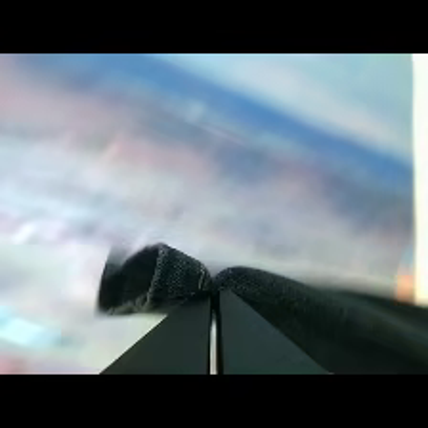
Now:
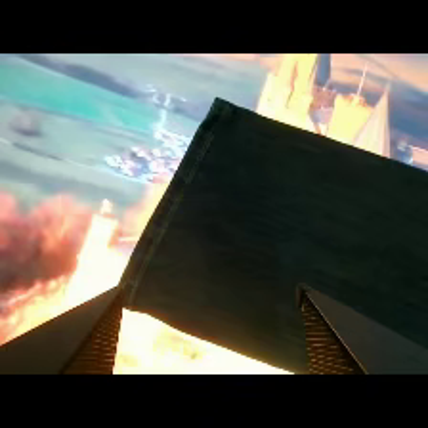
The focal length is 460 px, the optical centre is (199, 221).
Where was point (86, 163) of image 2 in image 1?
out of view
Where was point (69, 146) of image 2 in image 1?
out of view
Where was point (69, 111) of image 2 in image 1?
out of view
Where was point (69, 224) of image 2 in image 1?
out of view
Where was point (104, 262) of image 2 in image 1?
out of view
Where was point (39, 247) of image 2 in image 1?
out of view
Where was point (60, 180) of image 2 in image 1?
out of view
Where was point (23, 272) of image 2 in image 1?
out of view
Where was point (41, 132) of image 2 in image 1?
out of view
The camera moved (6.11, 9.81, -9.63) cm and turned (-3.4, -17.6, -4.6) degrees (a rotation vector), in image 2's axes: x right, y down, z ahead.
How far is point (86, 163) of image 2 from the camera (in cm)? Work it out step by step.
Match in image 1: out of view, so can't triangulate
Depth by eye ≈ 46.4 cm
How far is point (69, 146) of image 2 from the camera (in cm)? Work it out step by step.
Match in image 1: out of view, so can't triangulate
Depth by eye ≈ 46.6 cm
